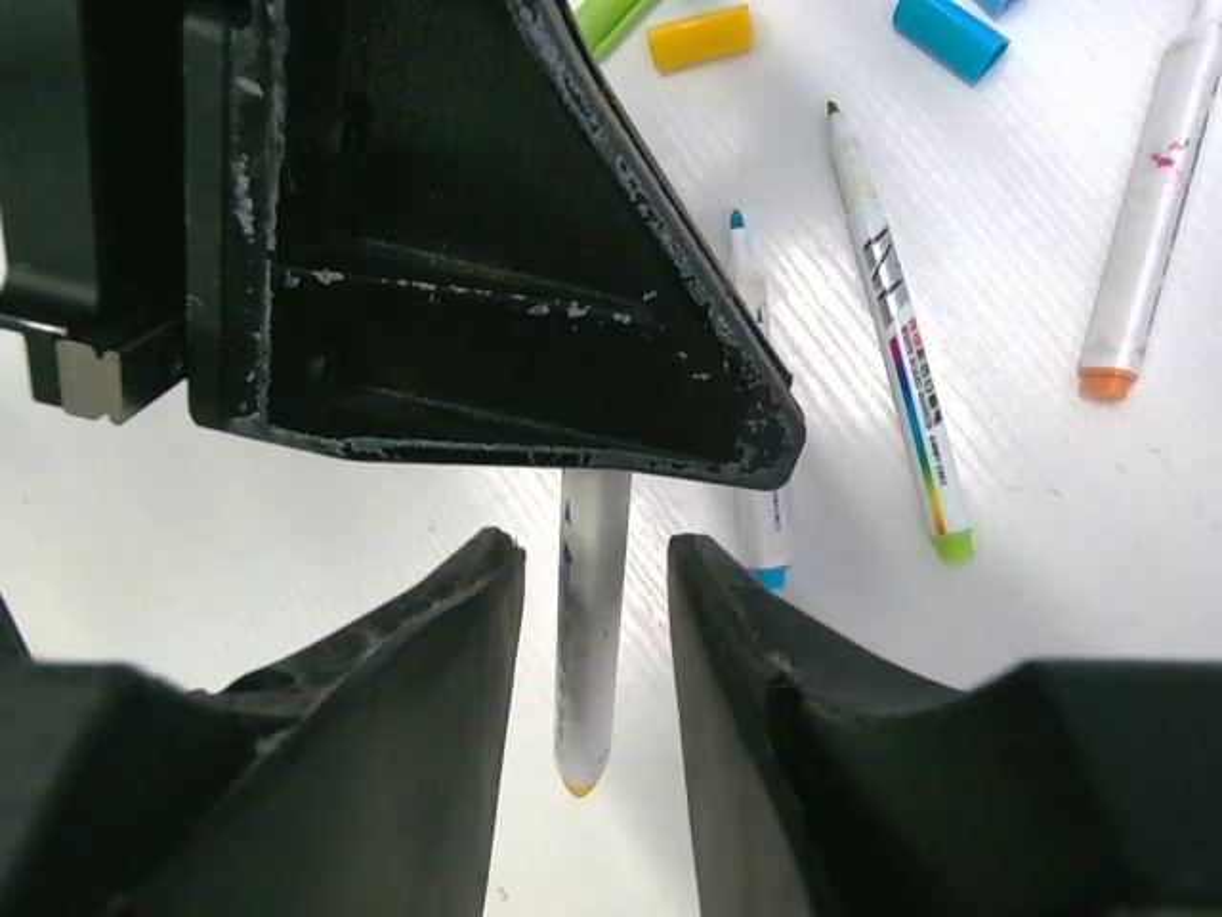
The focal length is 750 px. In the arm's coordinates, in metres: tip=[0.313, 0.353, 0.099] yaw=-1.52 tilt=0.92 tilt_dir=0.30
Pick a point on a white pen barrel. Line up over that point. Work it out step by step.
White pen barrel: pixel (596, 497)
Where the gripper would land: (593, 546)
Error right in the image ≈ 0.007 m
Error up in the image ≈ 0.011 m
Image right, in the arm's axes = (cos(yaw), sin(yaw)) = (cos(-1.52), sin(-1.52)) = (0.051, -0.999)
Image up, in the arm's axes = (-sin(yaw), cos(yaw)) = (0.999, 0.051)
Move = error right × image right + error up × image up = 0.007 × (0.051, -0.999) + 0.011 × (0.999, 0.051) = (0.011, -0.006) m
Target = tip + move = (0.313, 0.353) + (0.011, -0.006) = (0.324, 0.347) m
Length of the move = √(0.011² + (-0.006)²) = 0.013 m
Lined up before the move (within 0.02 m)? 0.013 < 0.02, so yes
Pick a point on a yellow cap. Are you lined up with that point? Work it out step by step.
Yellow cap: pixel (694, 39)
Where the gripper would land: (593, 546)
Error right in the image ≈ 0.005 m
Error up in the image ≈ 0.143 m
Image right, in the arm's axes = (cos(yaw), sin(yaw)) = (cos(-1.52), sin(-1.52)) = (0.051, -0.999)
Image up, in the arm's axes = (-sin(yaw), cos(yaw)) = (0.999, 0.051)
Move = error right × image right + error up × image up = 0.005 × (0.051, -0.999) + 0.143 × (0.999, 0.051) = (0.143, 0.002) m
Target = tip + move = (0.313, 0.353) + (0.143, 0.002) = (0.456, 0.355) m
Length of the move = √(0.143² + 0.002²) = 0.143 m
Lined up (within 0.02 m)? 0.143 ≥ 0.02, so no
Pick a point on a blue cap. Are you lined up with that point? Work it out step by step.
Blue cap: pixel (961, 33)
Where the gripper would land: (593, 546)
Error right in the image ≈ 0.078 m
Error up in the image ≈ 0.132 m
Image right, in the arm's axes = (cos(yaw), sin(yaw)) = (cos(-1.52), sin(-1.52)) = (0.051, -0.999)
Image up, in the arm's axes = (-sin(yaw), cos(yaw)) = (0.999, 0.051)
Move = error right × image right + error up × image up = 0.078 × (0.051, -0.999) + 0.132 × (0.999, 0.051) = (0.136, -0.071) m
Target = tip + move = (0.313, 0.353) + (0.136, -0.071) = (0.449, 0.282) m
Length of the move = √(0.136² + (-0.071)²) = 0.153 m
Lined up (within 0.02 m)? 0.153 ≥ 0.02, so no
